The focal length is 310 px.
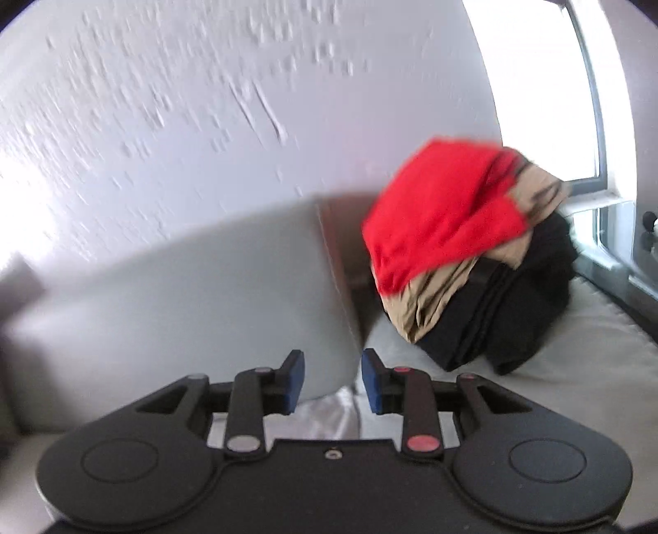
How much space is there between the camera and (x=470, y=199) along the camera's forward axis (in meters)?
0.262

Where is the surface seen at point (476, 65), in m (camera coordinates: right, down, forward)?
(0.250, -0.398, 0.398)

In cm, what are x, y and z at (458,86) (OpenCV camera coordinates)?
(21.1, -34.9, 41.6)

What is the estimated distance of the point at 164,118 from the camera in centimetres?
41.1

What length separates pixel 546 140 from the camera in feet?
1.815

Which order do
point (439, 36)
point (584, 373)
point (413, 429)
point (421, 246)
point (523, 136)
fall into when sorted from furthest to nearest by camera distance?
point (523, 136), point (439, 36), point (421, 246), point (584, 373), point (413, 429)

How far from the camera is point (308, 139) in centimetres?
45.1

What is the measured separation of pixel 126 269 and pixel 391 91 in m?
0.522

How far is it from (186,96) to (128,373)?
1.568 ft

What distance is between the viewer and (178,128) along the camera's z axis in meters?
0.422

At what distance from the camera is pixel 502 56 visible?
1.458 ft

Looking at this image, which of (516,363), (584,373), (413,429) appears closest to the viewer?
(413,429)

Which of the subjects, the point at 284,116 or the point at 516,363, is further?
the point at 284,116

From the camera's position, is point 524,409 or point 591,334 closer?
point 524,409

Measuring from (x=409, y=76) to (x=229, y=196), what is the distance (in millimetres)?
370

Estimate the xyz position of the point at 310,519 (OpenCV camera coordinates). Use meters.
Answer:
(-0.004, 0.037, 0.038)

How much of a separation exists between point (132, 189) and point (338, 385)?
502mm

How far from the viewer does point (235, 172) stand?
0.466 metres

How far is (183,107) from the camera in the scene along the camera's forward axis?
0.407 m

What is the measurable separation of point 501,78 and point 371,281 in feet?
1.762

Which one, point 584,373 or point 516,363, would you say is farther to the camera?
point 516,363

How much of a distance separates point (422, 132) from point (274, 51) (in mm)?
286

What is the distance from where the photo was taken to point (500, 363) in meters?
0.219
